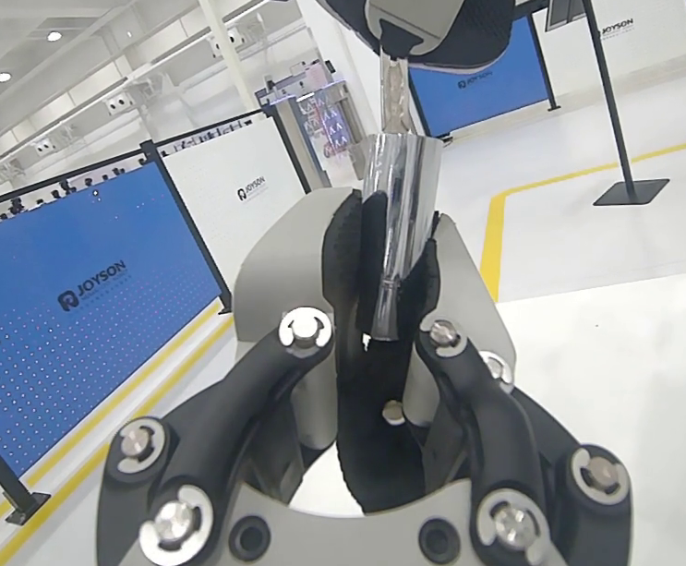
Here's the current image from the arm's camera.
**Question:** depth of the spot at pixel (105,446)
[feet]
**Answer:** around 6.7 feet

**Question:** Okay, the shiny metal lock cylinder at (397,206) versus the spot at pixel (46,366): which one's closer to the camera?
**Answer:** the shiny metal lock cylinder at (397,206)

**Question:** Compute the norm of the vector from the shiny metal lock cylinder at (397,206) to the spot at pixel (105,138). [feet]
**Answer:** around 22.0 feet

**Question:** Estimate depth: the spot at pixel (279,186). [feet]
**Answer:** around 12.3 feet

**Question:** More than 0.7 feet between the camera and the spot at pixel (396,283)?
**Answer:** no

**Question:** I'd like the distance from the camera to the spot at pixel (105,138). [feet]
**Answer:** around 18.7 feet

